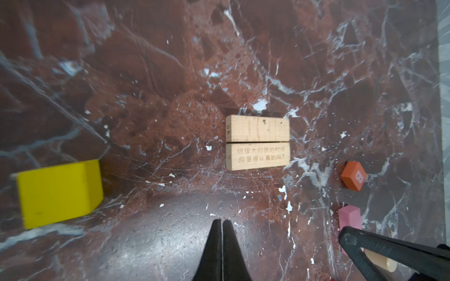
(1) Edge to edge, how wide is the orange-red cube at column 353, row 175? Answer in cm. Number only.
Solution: 3.6
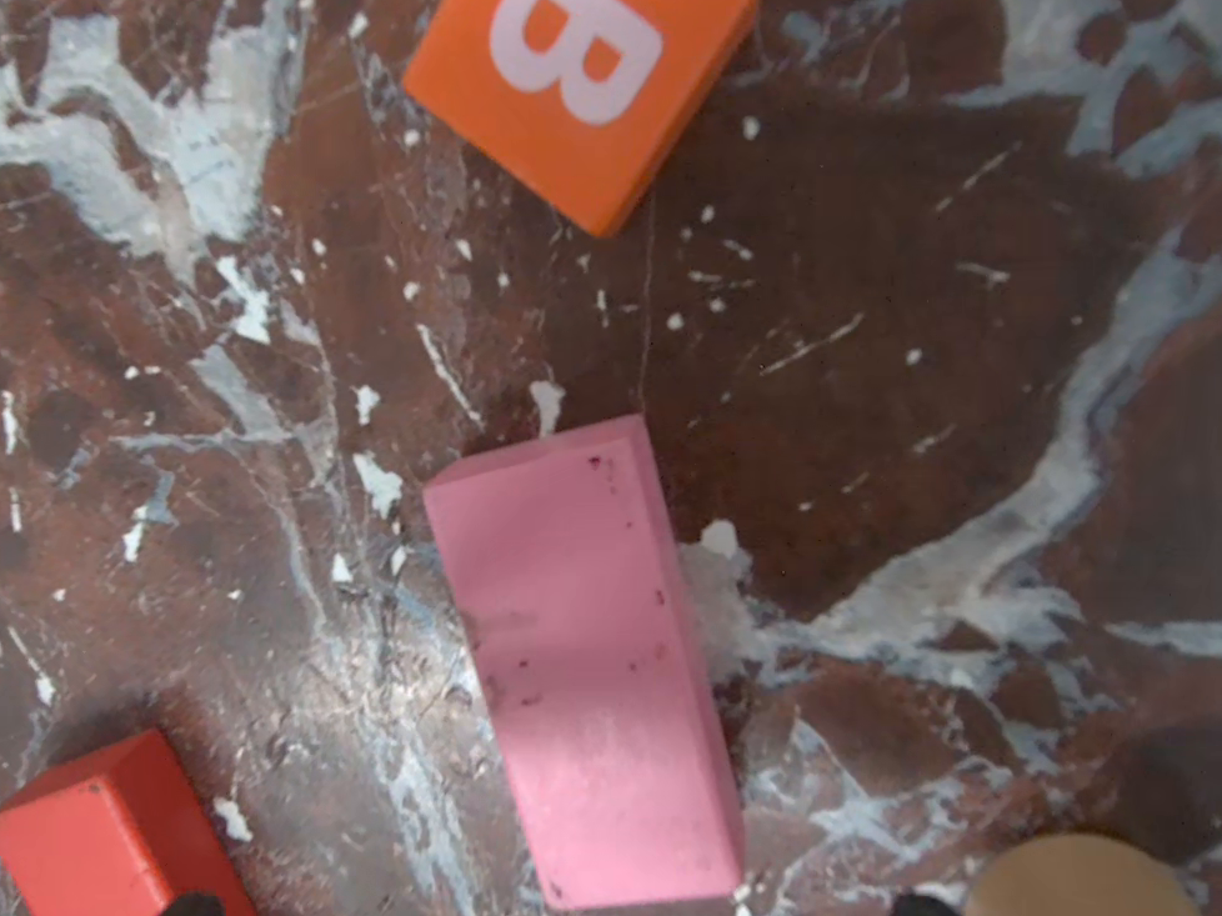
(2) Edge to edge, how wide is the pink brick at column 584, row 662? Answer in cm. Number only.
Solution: 3.0
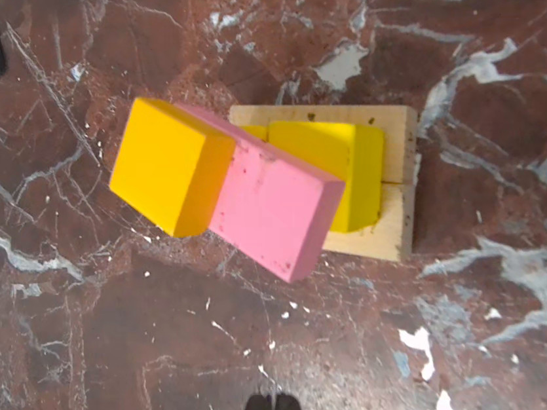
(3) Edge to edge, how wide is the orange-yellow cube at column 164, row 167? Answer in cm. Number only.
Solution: 3.4
